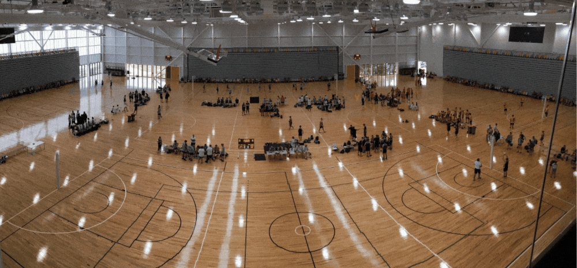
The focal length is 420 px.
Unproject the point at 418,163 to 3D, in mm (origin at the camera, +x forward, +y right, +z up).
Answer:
(23219, 7105, -1598)

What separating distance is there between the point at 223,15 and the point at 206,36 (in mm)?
19408

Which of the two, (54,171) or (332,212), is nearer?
(332,212)

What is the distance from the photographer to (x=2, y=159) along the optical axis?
22.8 metres

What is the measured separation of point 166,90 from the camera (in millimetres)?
44469

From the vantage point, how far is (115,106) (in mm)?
37594

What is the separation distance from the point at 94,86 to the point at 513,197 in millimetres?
46006

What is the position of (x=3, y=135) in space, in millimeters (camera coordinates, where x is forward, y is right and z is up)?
(27734, -18694, -95)

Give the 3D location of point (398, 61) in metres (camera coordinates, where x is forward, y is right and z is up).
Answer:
(59.75, 15.60, 10.22)

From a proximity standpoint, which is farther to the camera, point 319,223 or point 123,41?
point 123,41

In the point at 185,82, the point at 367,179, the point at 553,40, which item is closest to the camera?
the point at 367,179

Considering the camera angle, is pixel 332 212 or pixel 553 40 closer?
pixel 332 212

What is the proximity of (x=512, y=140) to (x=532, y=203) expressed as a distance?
9.37 metres

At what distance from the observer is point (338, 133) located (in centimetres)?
2944

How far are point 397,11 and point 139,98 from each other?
2429cm

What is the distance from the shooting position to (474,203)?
59.4 ft

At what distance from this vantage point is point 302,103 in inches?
1540

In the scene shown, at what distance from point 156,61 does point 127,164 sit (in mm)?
36674

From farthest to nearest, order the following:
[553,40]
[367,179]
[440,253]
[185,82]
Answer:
[185,82] → [553,40] → [367,179] → [440,253]

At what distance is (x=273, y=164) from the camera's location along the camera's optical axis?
931 inches

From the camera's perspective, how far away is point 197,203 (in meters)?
18.2

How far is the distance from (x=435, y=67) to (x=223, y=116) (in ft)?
113

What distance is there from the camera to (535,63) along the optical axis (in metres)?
41.6
